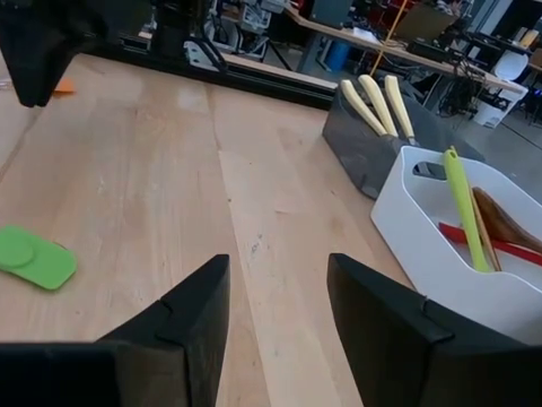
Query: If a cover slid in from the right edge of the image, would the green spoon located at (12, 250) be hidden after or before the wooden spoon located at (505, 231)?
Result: after
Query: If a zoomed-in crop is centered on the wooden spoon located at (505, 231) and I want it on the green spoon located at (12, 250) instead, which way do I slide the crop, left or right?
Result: left
